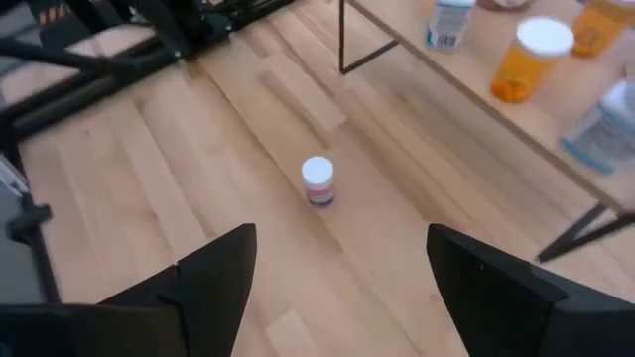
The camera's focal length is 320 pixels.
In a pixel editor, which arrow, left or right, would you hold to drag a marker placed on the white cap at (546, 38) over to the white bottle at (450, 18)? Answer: left
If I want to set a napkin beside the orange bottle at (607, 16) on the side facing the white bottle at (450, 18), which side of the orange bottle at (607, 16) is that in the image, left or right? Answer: left
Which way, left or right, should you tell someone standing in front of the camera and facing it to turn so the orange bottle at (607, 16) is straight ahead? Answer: left
